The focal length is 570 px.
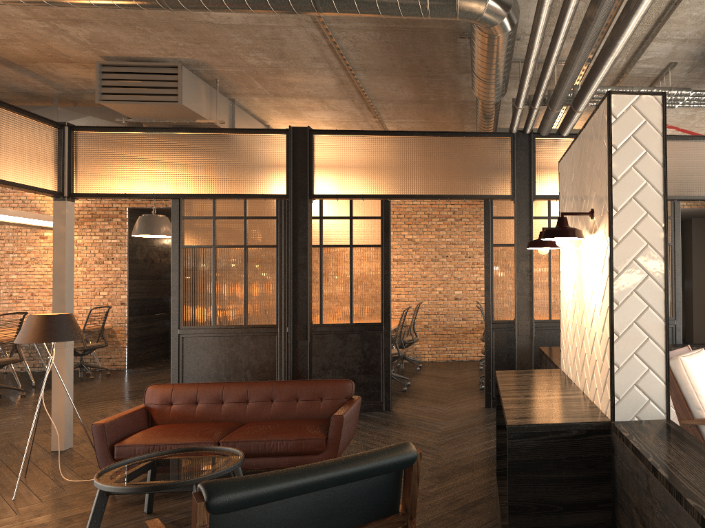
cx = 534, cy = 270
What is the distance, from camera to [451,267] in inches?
390

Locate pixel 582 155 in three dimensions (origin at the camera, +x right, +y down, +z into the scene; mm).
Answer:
(234, -554, 2778)

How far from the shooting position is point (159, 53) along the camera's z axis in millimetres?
4264

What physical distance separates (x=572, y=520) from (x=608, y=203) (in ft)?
4.03

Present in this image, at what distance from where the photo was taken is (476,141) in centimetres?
521

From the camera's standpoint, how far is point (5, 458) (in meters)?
4.57

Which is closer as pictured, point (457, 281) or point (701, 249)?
point (457, 281)

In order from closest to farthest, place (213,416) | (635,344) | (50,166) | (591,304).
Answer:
(635,344) < (591,304) < (213,416) < (50,166)

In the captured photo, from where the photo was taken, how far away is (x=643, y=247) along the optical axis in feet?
7.35

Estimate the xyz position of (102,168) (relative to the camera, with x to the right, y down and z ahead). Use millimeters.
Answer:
(-3682, -869, 4887)

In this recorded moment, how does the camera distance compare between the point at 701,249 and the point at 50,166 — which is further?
the point at 701,249

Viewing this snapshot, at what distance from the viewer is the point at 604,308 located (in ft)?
7.61

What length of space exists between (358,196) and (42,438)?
11.8 feet

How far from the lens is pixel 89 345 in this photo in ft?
27.6

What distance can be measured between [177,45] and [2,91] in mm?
2345

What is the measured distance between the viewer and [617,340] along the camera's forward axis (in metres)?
2.22

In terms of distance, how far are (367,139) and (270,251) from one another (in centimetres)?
185

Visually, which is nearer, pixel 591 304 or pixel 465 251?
pixel 591 304

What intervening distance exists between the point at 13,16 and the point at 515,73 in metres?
3.36

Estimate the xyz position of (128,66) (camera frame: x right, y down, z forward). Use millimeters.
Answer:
(-3096, -1552, 4363)

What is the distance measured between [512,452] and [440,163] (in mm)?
3514

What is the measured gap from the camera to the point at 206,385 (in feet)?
14.1

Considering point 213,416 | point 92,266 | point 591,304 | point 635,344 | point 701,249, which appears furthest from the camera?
point 701,249
